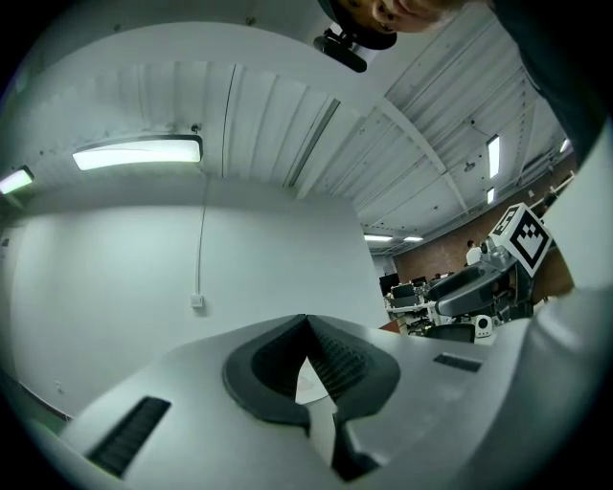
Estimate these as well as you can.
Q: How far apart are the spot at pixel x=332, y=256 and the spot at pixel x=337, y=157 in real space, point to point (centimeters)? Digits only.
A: 116
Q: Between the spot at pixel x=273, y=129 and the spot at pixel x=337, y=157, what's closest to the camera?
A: spot at pixel x=273, y=129
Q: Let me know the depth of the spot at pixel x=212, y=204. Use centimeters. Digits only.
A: 123
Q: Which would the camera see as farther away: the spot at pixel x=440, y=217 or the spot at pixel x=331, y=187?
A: spot at pixel x=440, y=217
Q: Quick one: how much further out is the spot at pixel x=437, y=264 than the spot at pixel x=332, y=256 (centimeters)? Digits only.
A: 265
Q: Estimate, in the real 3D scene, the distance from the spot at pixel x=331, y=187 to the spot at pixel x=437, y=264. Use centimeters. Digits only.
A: 526
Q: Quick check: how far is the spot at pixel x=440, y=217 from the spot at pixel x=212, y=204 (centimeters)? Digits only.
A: 551
